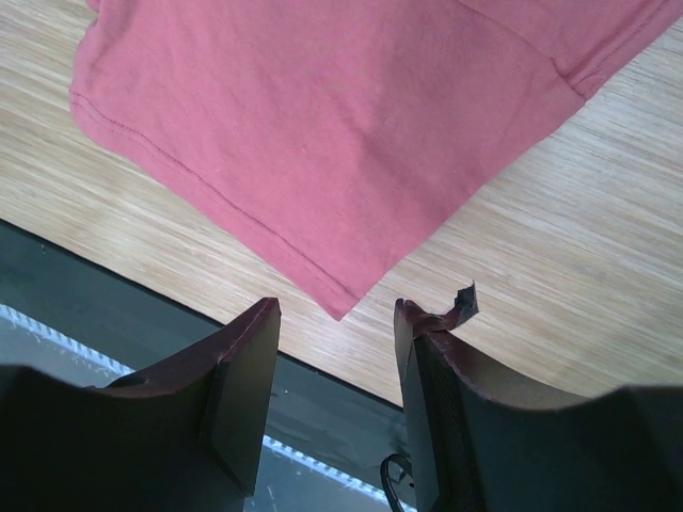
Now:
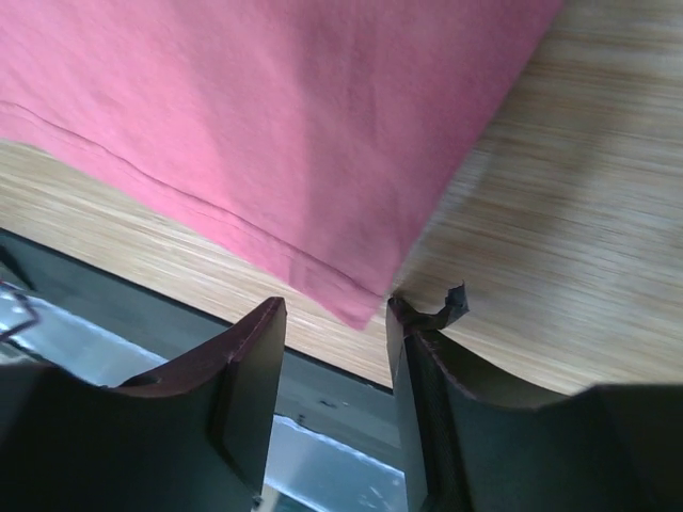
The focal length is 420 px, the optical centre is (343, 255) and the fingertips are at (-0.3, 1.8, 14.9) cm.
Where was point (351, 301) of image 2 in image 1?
[340, 301]
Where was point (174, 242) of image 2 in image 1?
[205, 248]
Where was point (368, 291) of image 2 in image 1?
[354, 293]
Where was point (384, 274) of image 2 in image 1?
[370, 283]
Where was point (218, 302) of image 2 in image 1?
[213, 299]
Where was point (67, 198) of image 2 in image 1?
[113, 200]
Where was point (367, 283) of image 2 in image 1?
[356, 287]
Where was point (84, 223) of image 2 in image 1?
[114, 221]
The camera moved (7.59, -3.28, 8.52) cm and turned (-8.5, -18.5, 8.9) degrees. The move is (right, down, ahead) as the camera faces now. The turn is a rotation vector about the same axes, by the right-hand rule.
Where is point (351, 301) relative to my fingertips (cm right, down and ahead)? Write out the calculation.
Same point in image 1: (340, 301)
Lens distortion: small
Corrected for the turn = (340, 301) rotated by (8.5, 18.5, -8.9) degrees = (482, 228)
Disparity in x = 482 − 351 = 131 px
Pixels from centre = 482 − 343 = 139 px
Depth = (focal length × move right − pixels from centre × move ahead) / disparity = (420 × 7.59 − 139 × 8.52) / 131 = (3187.8 − 1184.28) / 131 = 2003.52 / 131 = 15.3 cm
Right of the camera = (x − centre x) × depth / focal length = (351 − 343) × 15.3 / 420 = 0.3 cm
Down from the camera = (y − centre y) × depth / focal length = (301 − 255) × 15.3 / 420 = 1.7 cm
From the fingertips = (right, down, depth) − fingertips = (0.3, 1.7, 15.3) − (-0.3, 1.8, 14.9) = (0.6, -0.1, 0.4) cm
Would the fingertips close on that exact spot? yes
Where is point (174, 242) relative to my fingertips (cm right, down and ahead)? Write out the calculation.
Same point in image 1: (205, 248)
Lens distortion: small
Corrected for the turn = (205, 248) rotated by (8.5, 18.5, -8.9) degrees = (340, 197)
Disparity in x = 340 − 174 = 166 px
Pixels from centre = 340 − 343 = -3 px
Depth = (focal length × move right − pixels from centre × move ahead) / disparity = (420 × 7.59 − (-3) × 8.52) / 166 = (3187.8 − (-25.56)) / 166 = 3213.36 / 166 = 19.4 cm
Right of the camera = (x − centre x) × depth / focal length = (174 − 343) × 19.4 / 420 = -7.8 cm
Down from the camera = (y − centre y) × depth / focal length = (242 − 255) × 19.4 / 420 = -0.6 cm
From the fingertips = (right, down, depth) − fingertips = (-7.8, -0.6, 19.4) − (-0.3, 1.8, 14.9) = (-7.5, -2.4, 4.5) cm
Would the fingertips close on that exact spot? no
